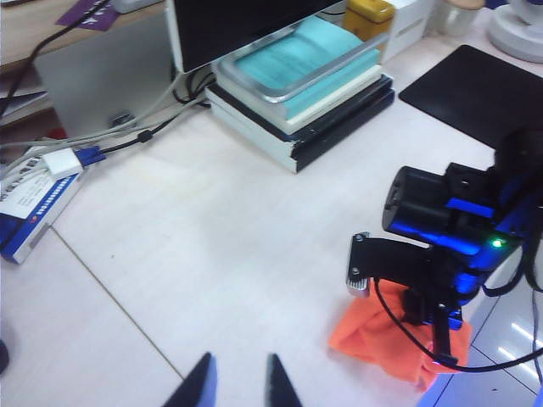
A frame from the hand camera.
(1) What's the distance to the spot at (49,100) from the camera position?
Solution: 60.6 cm.
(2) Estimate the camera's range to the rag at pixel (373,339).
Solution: It's about 43.3 cm away.
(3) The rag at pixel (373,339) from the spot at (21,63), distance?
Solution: It comes to 60.6 cm.
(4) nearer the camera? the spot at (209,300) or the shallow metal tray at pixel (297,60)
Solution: Should be the spot at (209,300).
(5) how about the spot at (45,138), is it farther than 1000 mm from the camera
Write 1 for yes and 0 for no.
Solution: 0
